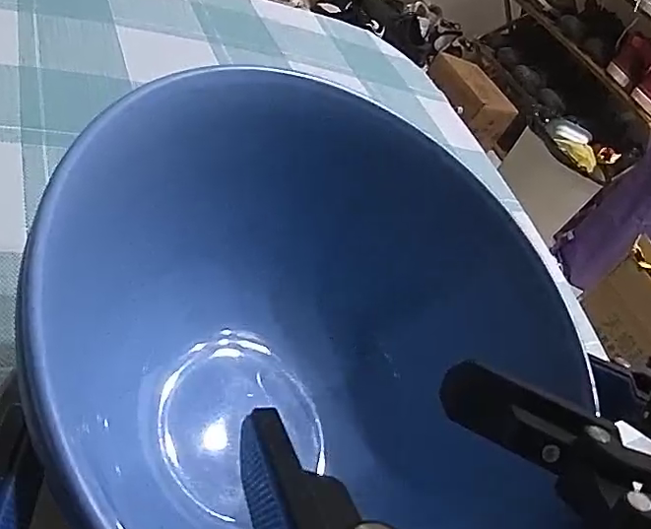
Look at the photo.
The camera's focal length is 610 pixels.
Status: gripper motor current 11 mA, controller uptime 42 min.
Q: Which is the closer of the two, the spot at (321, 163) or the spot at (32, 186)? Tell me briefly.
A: Closer: the spot at (321, 163)
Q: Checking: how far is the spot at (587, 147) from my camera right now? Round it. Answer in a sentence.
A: I'd estimate 59 inches.
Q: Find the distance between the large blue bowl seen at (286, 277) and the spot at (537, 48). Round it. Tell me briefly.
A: 87 inches or so.
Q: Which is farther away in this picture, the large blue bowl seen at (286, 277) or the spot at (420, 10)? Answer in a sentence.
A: The farther one is the spot at (420, 10).
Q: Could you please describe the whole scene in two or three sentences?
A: A shiny blue bowl with nothing in it but the reach of a black gripper sits on a table covered with a green and white checked cloth. Parts of the gripper show along the bottom and right of the view. In the background there are cardboard boxes, a purple item and shelves holding assorted things.
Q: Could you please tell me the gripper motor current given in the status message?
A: It is 11 mA.
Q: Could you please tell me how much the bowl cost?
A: I'm sorry, but the bowl's price can't be told from the photo.
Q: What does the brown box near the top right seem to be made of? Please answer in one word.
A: Cardboard
